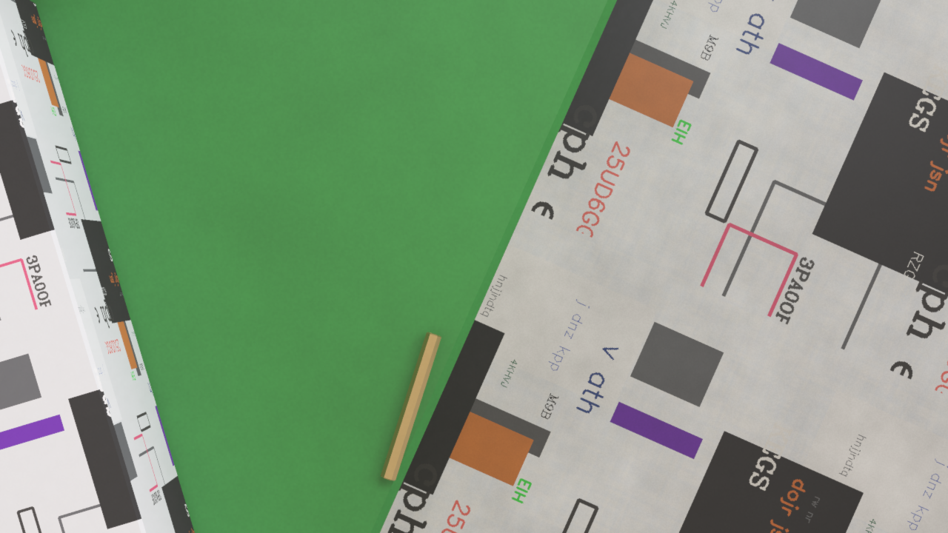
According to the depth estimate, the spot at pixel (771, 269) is 119 centimeters from the camera.
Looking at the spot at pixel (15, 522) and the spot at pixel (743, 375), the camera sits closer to the spot at pixel (15, 522).
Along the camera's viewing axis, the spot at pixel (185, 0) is 47 centimeters out.
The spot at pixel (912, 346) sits 119 centimeters from the camera.
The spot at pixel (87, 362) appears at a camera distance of 41 centimeters.
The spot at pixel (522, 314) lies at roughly 119 centimeters from the camera.
